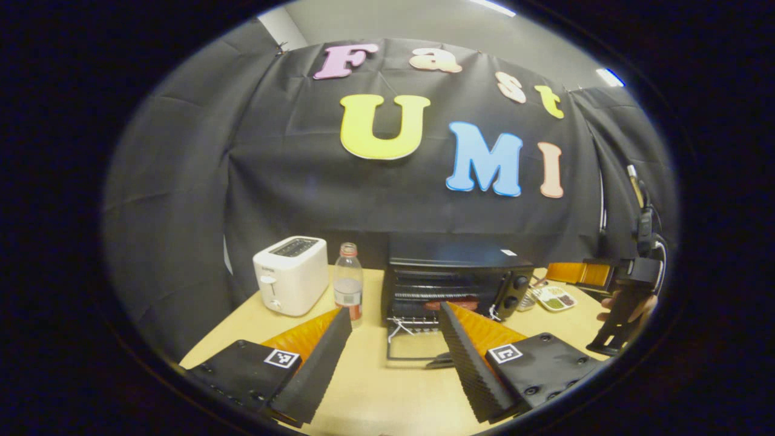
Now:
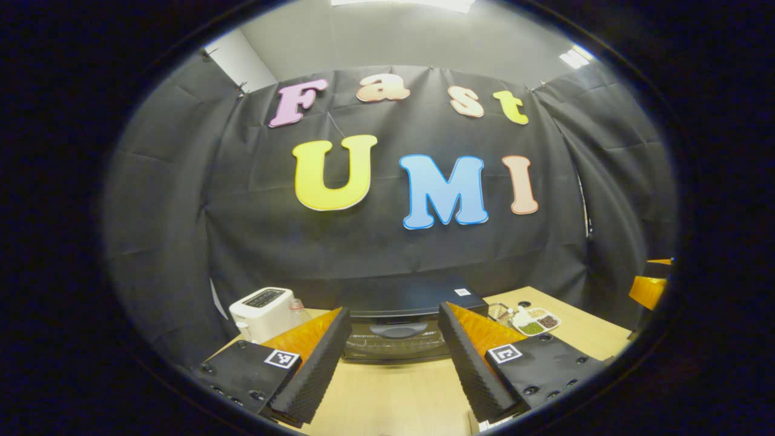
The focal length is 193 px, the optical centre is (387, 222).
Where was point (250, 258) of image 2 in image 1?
[275, 207]
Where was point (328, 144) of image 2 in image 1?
[380, 98]
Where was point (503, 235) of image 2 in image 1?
[530, 213]
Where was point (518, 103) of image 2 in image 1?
[556, 99]
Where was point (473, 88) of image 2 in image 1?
[517, 77]
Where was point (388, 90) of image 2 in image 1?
[441, 63]
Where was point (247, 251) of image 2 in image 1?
[273, 199]
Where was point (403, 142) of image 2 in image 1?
[452, 109]
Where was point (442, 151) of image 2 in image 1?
[487, 125]
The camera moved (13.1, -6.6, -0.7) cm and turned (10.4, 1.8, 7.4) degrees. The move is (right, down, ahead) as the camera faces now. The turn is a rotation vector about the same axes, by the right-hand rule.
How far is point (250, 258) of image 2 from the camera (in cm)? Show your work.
Match in image 1: (275, 207)
Lens distortion: too large to triangulate
Depth by eye ≈ 71.7 cm
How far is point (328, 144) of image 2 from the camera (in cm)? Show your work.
Match in image 1: (380, 98)
Lens distortion: too large to triangulate
Depth by eye ≈ 74.6 cm
